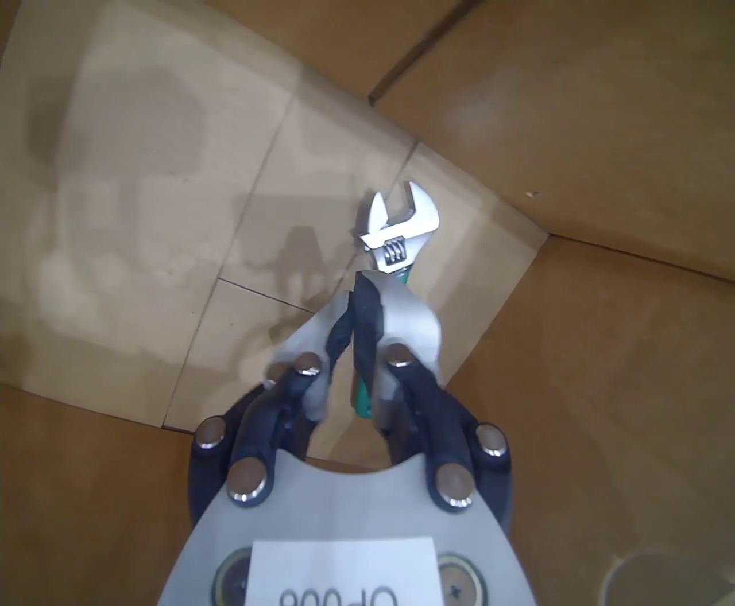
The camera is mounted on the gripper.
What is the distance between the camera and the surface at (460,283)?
17 cm
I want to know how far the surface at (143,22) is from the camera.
10 cm
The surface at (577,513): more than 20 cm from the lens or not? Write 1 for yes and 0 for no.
0
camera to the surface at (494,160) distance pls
12 cm
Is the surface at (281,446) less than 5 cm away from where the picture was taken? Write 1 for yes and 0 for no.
0
